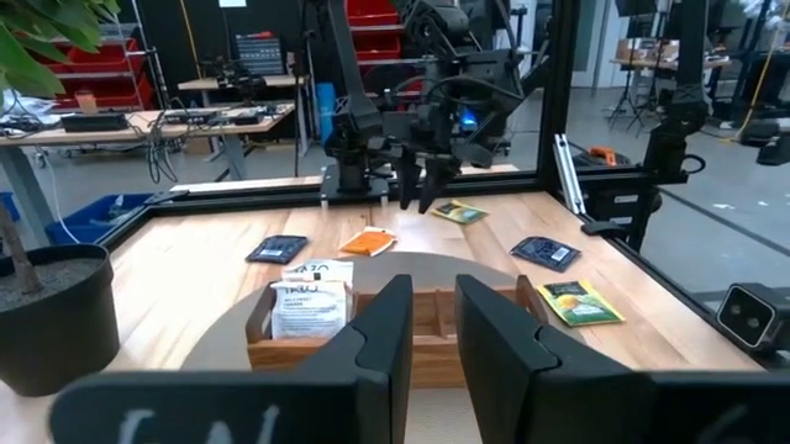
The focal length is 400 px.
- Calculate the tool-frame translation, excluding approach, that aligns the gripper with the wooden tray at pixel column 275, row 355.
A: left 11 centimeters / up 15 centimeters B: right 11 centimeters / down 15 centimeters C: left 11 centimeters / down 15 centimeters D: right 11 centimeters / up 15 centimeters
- C
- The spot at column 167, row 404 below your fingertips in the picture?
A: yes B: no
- A
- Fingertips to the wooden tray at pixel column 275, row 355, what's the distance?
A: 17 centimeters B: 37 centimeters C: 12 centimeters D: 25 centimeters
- D
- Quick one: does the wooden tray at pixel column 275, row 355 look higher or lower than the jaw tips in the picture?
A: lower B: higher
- A
